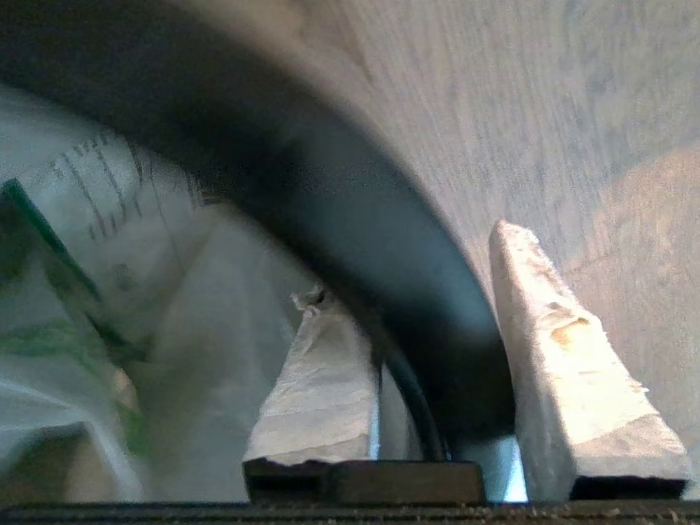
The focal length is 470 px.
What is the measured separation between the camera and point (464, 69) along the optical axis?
0.409 meters

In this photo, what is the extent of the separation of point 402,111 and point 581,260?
25.5cm

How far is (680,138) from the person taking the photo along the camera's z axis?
440 millimetres

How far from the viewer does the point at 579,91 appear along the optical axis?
1.399 ft

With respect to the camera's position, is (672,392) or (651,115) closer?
(651,115)

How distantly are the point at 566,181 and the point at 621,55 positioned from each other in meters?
0.123

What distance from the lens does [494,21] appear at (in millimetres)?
394

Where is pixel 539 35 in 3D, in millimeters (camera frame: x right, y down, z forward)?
(168, -202, 403)

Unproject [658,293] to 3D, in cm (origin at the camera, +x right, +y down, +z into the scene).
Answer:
(35.2, 3.6, 50.2)

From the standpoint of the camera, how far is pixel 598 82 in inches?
16.65

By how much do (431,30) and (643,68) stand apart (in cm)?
20.9

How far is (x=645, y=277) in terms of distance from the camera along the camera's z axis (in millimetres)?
494

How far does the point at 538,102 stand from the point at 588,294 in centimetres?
22.2

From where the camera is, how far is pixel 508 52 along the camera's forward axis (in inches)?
16.05

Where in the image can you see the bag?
(214, 313)

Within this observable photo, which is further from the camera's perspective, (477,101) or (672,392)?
(672,392)

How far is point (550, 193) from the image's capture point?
460 millimetres

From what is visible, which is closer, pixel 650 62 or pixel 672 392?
pixel 650 62
